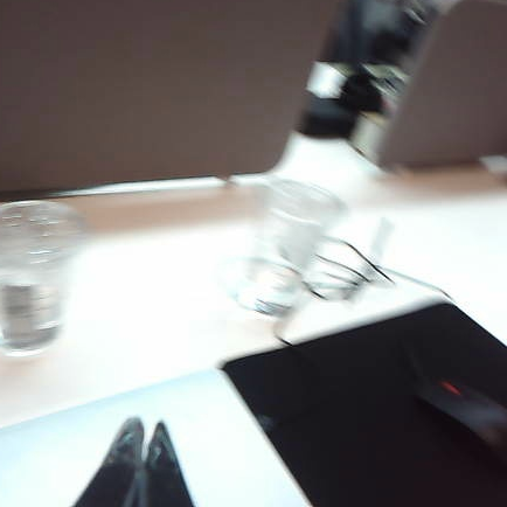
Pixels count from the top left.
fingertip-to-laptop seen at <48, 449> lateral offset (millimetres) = 108 left
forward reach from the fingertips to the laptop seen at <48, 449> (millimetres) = 208
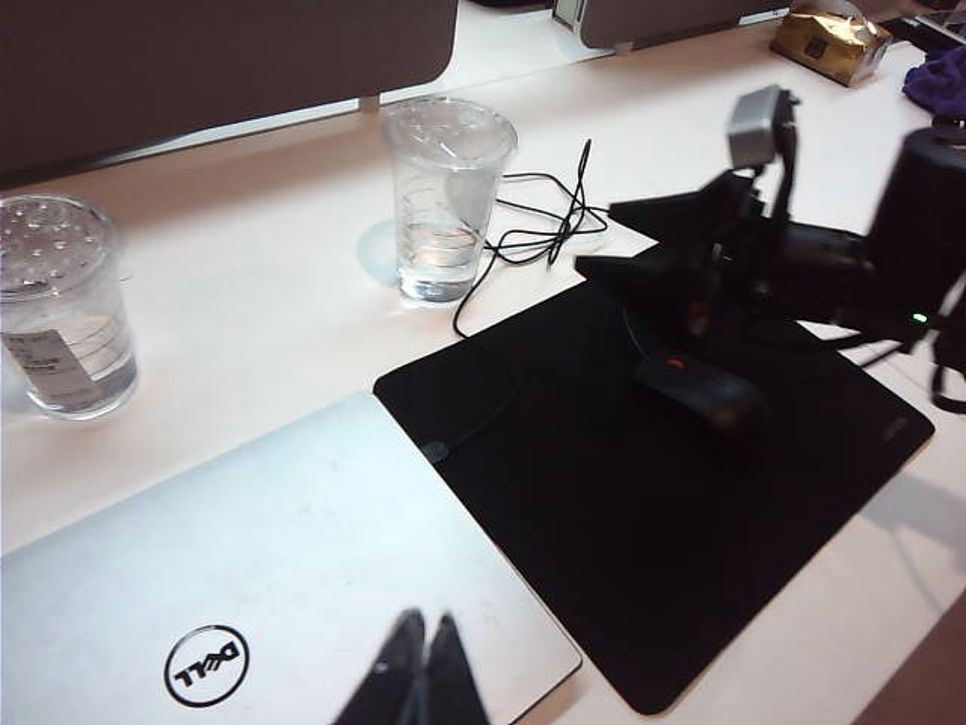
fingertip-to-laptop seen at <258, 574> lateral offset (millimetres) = 126 left
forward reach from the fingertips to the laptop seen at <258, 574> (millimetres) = 216
